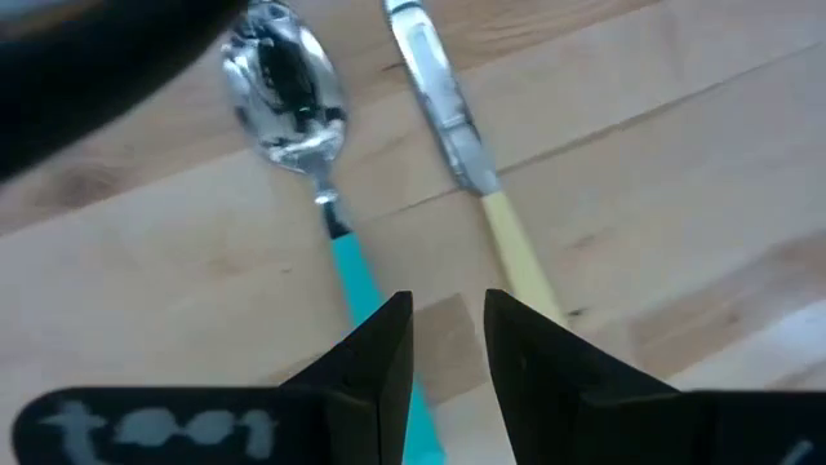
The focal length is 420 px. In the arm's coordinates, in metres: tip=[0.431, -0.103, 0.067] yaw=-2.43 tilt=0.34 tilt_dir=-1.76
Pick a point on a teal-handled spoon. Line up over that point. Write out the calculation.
Teal-handled spoon: pixel (338, 252)
Spot straight below the gripper: (395, 259)
Gap right in the picture ~ -0.024 m
Gap up in the picture ~ 0.006 m
Picture right, in the arm's axes = (cos(yaw), sin(yaw)) = (cos(-2.43), sin(-2.43)) = (-0.757, -0.653)
Picture up, in the arm's axes = (-sin(yaw), cos(yaw)) = (0.653, -0.757)
Move = gap right * picture right + gap up * picture up = -0.024 * (-0.757, -0.653) + 0.006 * (0.653, -0.757) = (0.022, 0.011) m
Target = tip + move = (0.431, -0.103) + (0.022, 0.011) = (0.453, -0.092) m
Length of the move = sqrt(0.022**2 + 0.011**2) = 0.025 m
Lined up before the move (within 0.02 m)? 0.025 >= 0.02, so no
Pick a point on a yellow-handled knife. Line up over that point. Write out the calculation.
Yellow-handled knife: pixel (497, 233)
Spot straight below the gripper: (395, 259)
Gap right in the picture ~ 0.042 m
Gap up in the picture ~ 0.011 m
Picture right, in the arm's axes = (cos(yaw), sin(yaw)) = (cos(-2.43), sin(-2.43)) = (-0.757, -0.653)
Picture up, in the arm's axes = (-sin(yaw), cos(yaw)) = (0.653, -0.757)
Move = gap right * picture right + gap up * picture up = 0.042 * (-0.757, -0.653) + 0.011 * (0.653, -0.757) = (-0.025, -0.036) m
Target = tip + move = (0.431, -0.103) + (-0.025, -0.036) = (0.406, -0.139) m
Length of the move = sqrt((-0.025)**2 + (-0.036)**2) = 0.044 m
Lined up before the move (within 0.02 m)? 0.044 >= 0.02, so no
